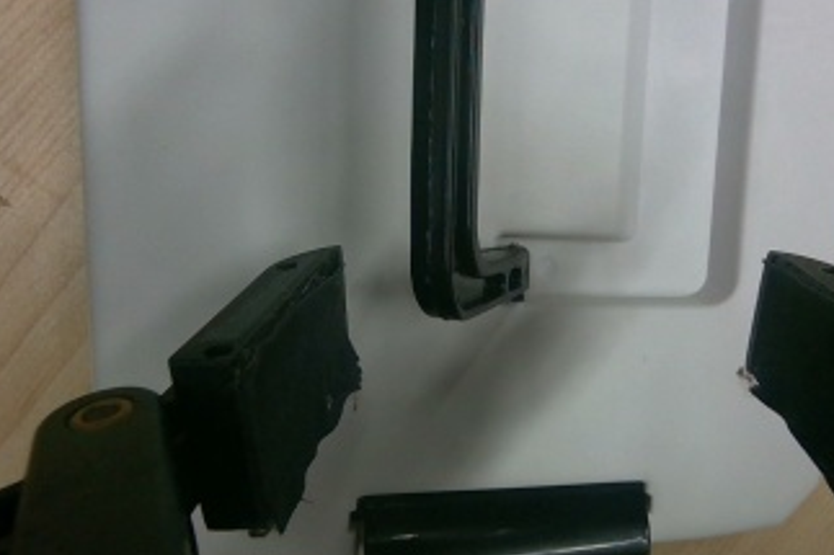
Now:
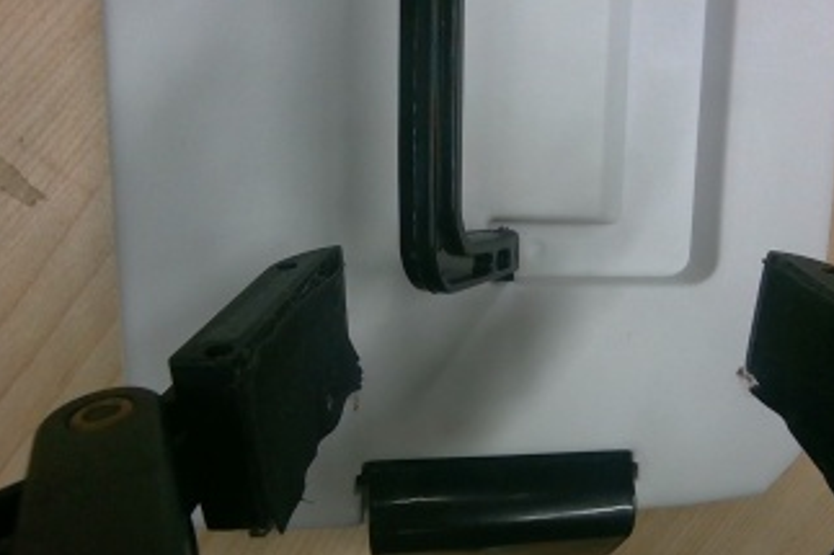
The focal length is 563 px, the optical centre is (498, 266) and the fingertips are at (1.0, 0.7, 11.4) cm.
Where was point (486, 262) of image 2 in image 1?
[498, 283]
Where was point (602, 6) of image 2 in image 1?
[621, 10]
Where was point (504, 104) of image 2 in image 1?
[517, 115]
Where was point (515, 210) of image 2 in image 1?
[525, 225]
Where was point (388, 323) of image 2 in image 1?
[392, 346]
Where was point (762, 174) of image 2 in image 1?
[784, 189]
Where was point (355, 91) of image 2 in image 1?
[357, 95]
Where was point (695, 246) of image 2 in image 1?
[714, 264]
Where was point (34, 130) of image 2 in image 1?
out of view
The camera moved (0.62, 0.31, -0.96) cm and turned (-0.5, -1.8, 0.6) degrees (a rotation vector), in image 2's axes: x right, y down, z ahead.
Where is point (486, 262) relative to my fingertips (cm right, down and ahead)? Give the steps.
Match in image 1: (498, 283)
Lens distortion: small
With the camera's turn undone = (498, 283) rotated by (0.5, 1.8, -0.6) degrees = (516, 278)
Shift in x = 516 - 486 = 30 px
Pixels from centre = 516 - 498 = 18 px
Depth = (focal length * move right - pixels from centre * move ahead) / shift = (563 * 0.62 - 18 * (-0.96)) / 30 = (349.06 - (-17.28)) / 30 = 366.34 / 30 = 12.2 cm
Right of the camera = (x - centre x) * depth / focal length = (486 - 498) * 12.2 / 563 = -0.3 cm
Down from the camera = (y - centre y) * depth / focal length = (262 - 266) * 12.2 / 563 = -0.1 cm
From the fingertips = (right, down, depth) - fingertips = (-0.3, -0.1, 12.2) - (1.0, 0.7, 11.4) = (-1.3, -0.8, 0.8) cm
Between the fingers? maybe
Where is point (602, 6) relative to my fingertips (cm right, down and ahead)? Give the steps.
Match in image 1: (621, 10)
Lens distortion: small
With the camera's turn undone = (621, 10) rotated by (0.5, 1.8, -0.6) degrees = (637, 1)
Shift in x = 637 - 602 = 35 px
Pixels from centre = 637 - 498 = 139 px
Depth = (focal length * move right - pixels from centre * move ahead) / shift = (563 * 0.62 - 139 * (-0.96)) / 35 = (349.06 - (-133.44)) / 35 = 482.5 / 35 = 13.8 cm
Right of the camera = (x - centre x) * depth / focal length = (602 - 498) * 13.8 / 563 = 2.5 cm
Down from the camera = (y - centre y) * depth / focal length = (6 - 266) * 13.8 / 563 = -6.4 cm
From the fingertips = (right, down, depth) - fingertips = (2.5, -6.4, 13.8) - (1.0, 0.7, 11.4) = (1.5, -7.1, 2.4) cm
Between the fingers? no
